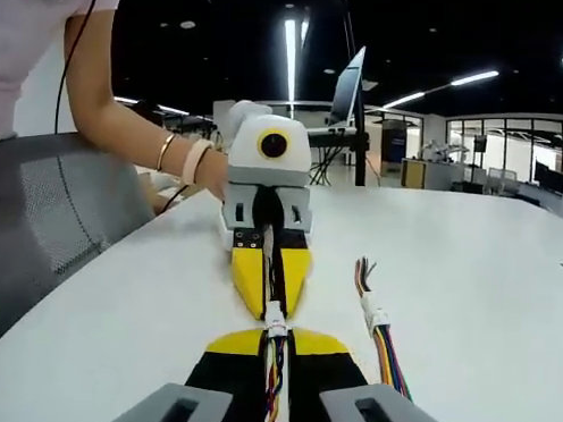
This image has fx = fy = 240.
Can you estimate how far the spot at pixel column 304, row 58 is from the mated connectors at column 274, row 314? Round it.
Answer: 443cm or so.
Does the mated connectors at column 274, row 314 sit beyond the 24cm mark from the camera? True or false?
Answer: False.
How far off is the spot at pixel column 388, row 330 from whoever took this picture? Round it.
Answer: Approximately 11cm.
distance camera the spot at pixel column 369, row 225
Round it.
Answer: It's roughly 32cm from the lens.
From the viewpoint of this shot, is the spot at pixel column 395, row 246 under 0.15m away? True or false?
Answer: False.
